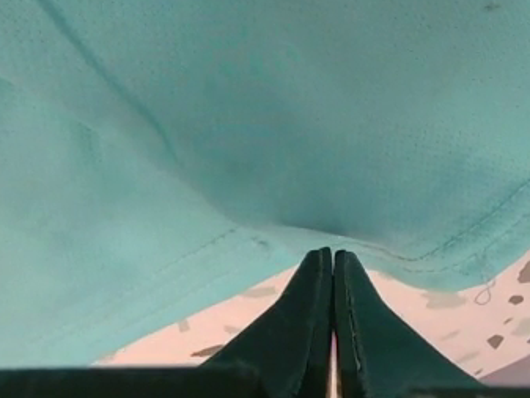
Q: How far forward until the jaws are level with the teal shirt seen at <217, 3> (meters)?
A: 0.014 m
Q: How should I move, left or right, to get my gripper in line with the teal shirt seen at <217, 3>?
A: left
